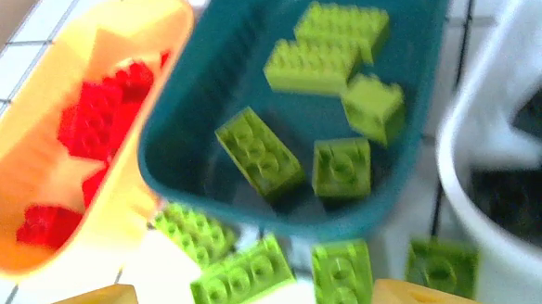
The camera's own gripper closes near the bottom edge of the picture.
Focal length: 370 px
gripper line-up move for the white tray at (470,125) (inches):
4.2 to the right; 0.5 up
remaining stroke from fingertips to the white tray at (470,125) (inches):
3.9
